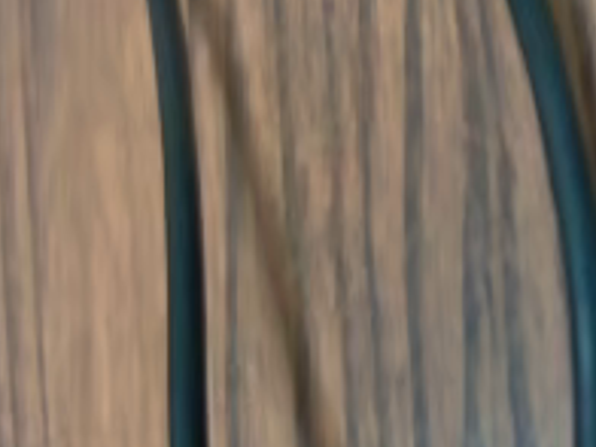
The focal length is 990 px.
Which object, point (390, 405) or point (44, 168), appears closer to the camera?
point (390, 405)

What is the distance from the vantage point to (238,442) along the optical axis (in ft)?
0.399

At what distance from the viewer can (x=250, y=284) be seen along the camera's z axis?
0.125 m

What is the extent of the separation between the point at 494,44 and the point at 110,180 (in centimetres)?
6.2

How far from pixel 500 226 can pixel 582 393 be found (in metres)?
0.021

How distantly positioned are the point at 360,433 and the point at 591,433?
0.096 feet

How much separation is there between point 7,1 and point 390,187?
85 millimetres

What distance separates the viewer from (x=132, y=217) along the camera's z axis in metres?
0.141

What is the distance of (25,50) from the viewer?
0.164 metres

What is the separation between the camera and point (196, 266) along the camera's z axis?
0.423ft

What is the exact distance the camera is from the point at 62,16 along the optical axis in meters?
0.159

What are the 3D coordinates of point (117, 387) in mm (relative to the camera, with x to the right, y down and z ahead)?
(-24, 22, 137)

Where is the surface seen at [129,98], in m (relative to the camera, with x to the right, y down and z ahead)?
(-0.023, -0.017, 0.146)

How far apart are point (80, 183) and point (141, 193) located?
0.043 feet

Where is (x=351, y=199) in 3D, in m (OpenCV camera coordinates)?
(0.007, -0.003, 0.117)

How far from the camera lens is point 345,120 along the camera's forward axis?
4.70 inches

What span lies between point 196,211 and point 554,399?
2.20 inches

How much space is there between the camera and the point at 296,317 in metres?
0.119

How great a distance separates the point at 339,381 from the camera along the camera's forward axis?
0.373 feet

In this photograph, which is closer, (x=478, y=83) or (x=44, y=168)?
(x=478, y=83)
